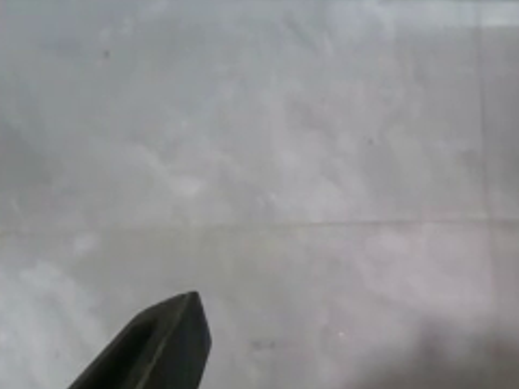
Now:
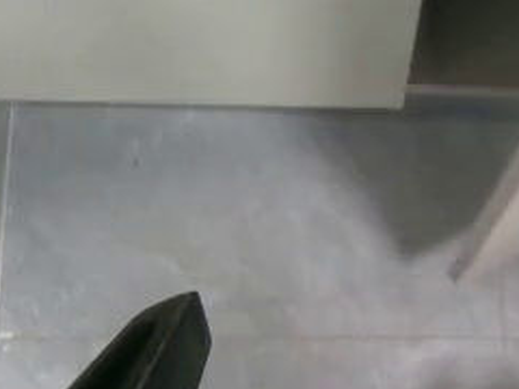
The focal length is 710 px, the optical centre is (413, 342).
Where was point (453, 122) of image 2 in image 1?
[432, 1]
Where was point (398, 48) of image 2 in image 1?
out of view
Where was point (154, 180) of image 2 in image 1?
[127, 68]
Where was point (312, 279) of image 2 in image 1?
[295, 166]
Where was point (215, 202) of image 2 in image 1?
[191, 89]
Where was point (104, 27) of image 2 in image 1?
out of view
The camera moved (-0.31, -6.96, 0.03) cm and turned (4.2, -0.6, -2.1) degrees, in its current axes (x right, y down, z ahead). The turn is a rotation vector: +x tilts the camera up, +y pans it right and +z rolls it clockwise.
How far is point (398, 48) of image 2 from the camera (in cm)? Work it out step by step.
Match in image 1: out of view, so can't triangulate
Depth by eye ~ 60.8 cm
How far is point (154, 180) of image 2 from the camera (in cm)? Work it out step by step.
Match in image 1: (127, 68)
Lens distortion: small
Corrected for the turn = (127, 68) rotated by (-4.2, 0.6, 2.1) degrees = (152, 117)
Disparity in y = 117 - 180 = -63 px
Pixels from centre = 117 - 342 = -225 px
Depth = (focal length * move down - pixels from centre * move ahead) / disparity = (710 * (-6.96) - (-225) * 0.03) / (-63) = (-4941.6 - (-6.75)) / (-63) = -4934.85 / (-63) = 78.3 cm
